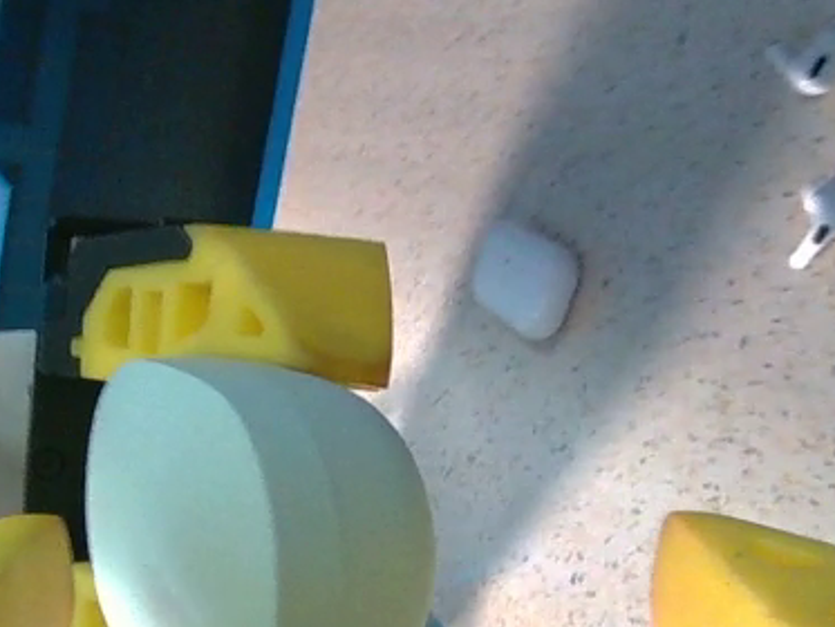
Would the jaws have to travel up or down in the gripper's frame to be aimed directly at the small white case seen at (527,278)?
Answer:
down
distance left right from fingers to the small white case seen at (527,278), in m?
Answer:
right 0.078 m
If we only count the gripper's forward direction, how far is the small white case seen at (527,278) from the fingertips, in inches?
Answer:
approx. 10.9 in
